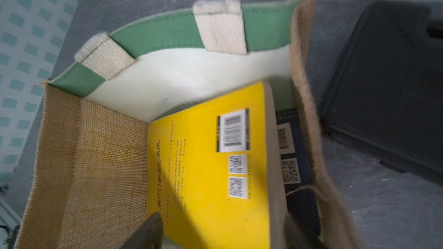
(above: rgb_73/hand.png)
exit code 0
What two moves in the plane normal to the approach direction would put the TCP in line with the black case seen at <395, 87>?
22 cm right, 4 cm up.
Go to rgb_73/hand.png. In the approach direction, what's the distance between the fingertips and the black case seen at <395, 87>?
15 cm.
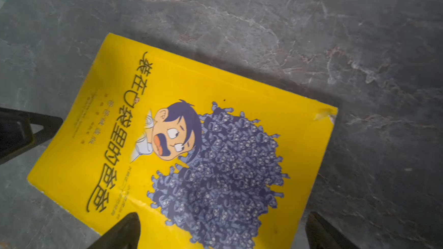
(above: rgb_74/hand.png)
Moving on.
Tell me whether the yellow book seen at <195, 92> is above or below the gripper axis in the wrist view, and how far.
5 cm up.
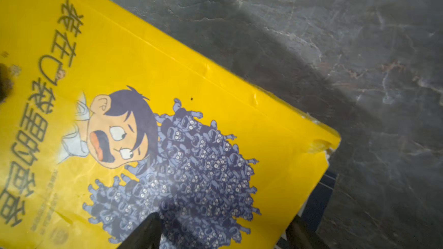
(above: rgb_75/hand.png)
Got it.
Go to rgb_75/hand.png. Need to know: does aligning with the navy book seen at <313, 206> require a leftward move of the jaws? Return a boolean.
False
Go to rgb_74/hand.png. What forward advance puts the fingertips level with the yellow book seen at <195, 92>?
7 cm.
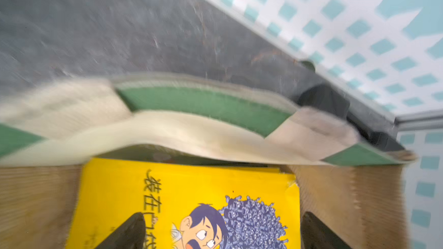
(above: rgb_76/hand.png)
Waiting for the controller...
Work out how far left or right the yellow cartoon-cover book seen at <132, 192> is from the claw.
9 cm left.
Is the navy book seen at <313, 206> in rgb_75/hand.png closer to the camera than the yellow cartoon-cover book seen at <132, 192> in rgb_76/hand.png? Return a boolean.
True
